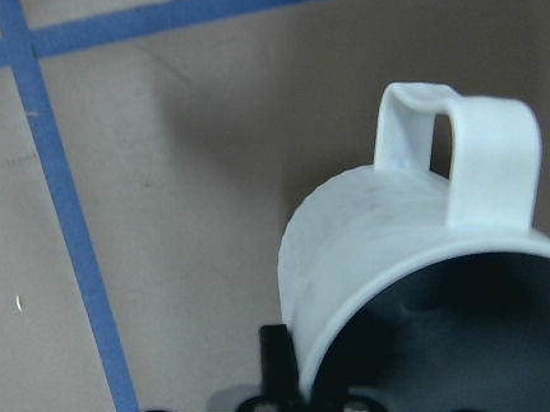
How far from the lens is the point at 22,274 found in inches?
9.19

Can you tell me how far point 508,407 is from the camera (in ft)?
0.601

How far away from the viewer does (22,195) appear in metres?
0.221

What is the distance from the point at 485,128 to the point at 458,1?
8.7cm

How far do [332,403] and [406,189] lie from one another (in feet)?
0.273

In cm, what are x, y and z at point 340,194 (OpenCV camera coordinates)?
(2.2, -0.4, 20.3)

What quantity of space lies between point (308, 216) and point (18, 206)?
4.32 inches

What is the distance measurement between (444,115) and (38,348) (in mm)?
186

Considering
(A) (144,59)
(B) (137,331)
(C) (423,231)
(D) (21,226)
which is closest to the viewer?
(C) (423,231)

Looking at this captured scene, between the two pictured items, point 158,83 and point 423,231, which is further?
point 158,83

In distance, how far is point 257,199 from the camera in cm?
22.7

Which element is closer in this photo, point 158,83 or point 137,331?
point 158,83

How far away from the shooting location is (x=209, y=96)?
0.692 ft

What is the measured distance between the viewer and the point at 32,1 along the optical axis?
0.195 m

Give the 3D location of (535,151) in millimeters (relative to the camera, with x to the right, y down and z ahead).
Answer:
(58, -12, 136)

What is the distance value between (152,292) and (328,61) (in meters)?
0.114

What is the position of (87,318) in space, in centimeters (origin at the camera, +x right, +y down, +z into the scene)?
(-7.6, 4.6, 24.3)

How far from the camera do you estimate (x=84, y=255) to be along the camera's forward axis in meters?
0.232

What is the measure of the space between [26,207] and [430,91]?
6.02 inches

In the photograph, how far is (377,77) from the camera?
0.212 meters

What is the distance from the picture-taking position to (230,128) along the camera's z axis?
0.708ft

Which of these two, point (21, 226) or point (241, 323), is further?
point (241, 323)

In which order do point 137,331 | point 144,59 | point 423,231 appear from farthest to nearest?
point 137,331, point 144,59, point 423,231
